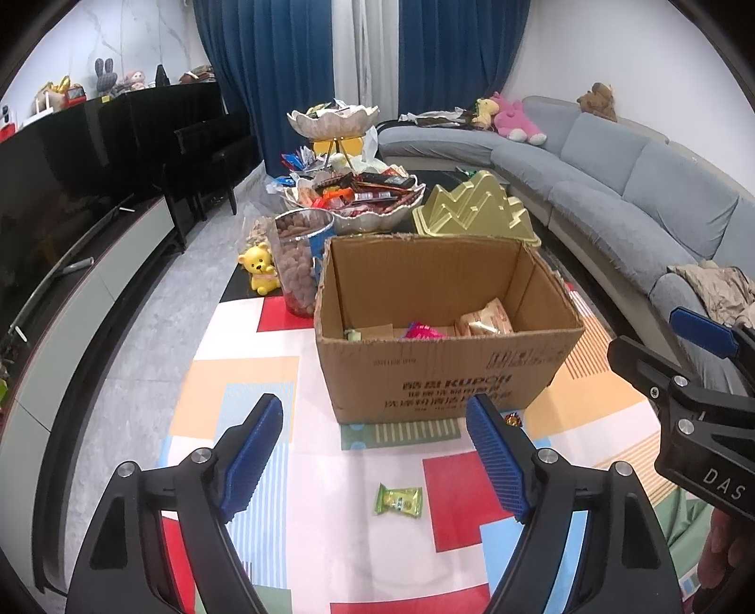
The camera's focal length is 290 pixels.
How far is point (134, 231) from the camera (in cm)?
98.2
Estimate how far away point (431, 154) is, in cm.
165.2
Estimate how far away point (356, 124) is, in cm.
47.4
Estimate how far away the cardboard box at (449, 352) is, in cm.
32.2
